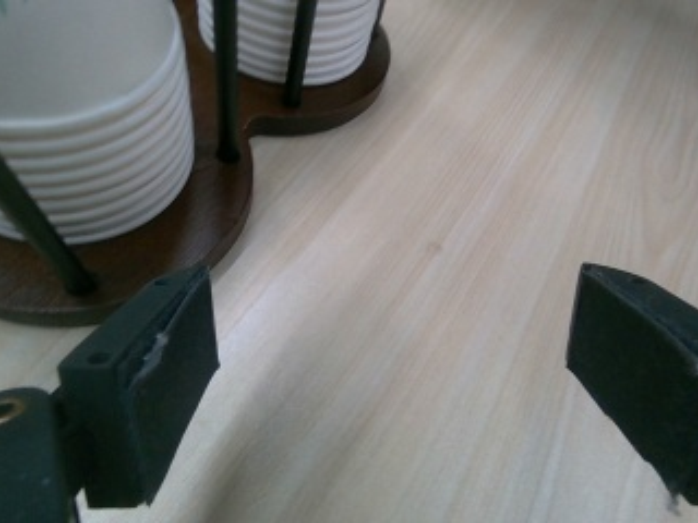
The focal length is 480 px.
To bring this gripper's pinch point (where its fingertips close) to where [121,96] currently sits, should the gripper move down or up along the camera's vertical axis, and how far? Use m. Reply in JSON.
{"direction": "up", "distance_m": 0.046}

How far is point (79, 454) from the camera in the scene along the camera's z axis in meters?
0.063

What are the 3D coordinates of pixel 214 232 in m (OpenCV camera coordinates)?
(-0.043, -0.009, 0.152)

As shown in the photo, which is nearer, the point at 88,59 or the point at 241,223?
the point at 88,59

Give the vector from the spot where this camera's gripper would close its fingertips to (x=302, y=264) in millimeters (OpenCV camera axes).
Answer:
(-25, -6, 50)

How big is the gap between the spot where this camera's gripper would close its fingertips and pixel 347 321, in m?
0.046

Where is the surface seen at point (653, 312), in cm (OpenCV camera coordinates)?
(4.9, 0.8, 7.6)

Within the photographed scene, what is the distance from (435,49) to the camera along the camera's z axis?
0.247 m

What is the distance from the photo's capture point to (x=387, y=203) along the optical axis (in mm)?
186

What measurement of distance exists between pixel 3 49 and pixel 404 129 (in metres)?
0.152

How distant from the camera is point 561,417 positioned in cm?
15.5

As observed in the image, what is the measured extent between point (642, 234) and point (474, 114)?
9.3cm

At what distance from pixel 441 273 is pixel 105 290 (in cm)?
11.1

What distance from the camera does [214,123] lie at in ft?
0.567

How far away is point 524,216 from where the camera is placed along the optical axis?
199 mm

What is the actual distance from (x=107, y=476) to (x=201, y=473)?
6.4 centimetres

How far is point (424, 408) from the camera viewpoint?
147mm

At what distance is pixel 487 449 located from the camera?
0.474ft

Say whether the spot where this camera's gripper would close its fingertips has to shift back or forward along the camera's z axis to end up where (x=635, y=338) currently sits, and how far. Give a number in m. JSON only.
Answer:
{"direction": "back", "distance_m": 0.036}

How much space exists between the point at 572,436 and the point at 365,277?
0.085m

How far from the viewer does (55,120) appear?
0.338ft

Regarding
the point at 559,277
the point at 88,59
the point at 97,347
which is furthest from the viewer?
the point at 559,277

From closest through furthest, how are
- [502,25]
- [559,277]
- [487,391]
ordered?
[487,391]
[559,277]
[502,25]

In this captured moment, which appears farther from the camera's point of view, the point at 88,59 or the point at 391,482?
the point at 391,482

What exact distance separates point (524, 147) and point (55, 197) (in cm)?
19.1

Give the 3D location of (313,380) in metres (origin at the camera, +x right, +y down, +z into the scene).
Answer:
(-0.011, 0.036, 0.144)

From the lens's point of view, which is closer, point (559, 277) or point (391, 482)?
point (391, 482)
